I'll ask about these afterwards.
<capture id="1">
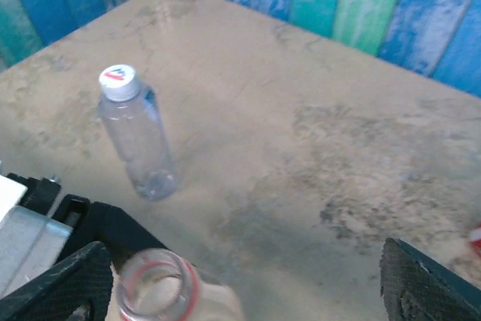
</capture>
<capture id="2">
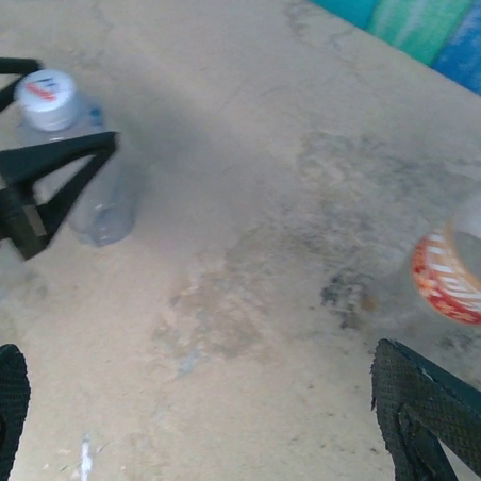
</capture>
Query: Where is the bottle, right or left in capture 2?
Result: right
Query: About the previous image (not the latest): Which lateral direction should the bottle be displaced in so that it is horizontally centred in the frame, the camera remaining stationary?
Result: right
